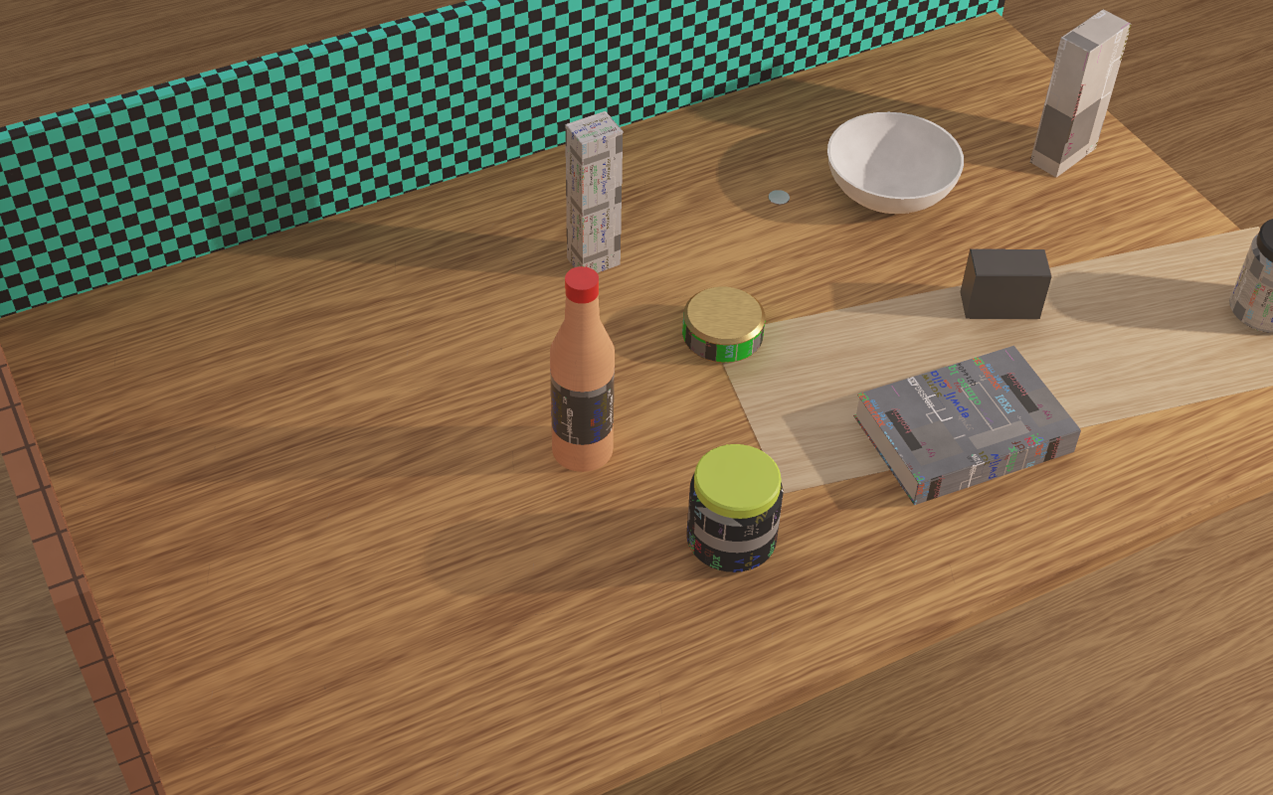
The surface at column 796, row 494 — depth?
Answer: approximately 5 feet
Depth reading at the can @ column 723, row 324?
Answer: approximately 6 feet
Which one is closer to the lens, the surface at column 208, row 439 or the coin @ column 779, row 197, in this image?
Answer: the surface at column 208, row 439
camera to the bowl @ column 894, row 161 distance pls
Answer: approximately 6 feet
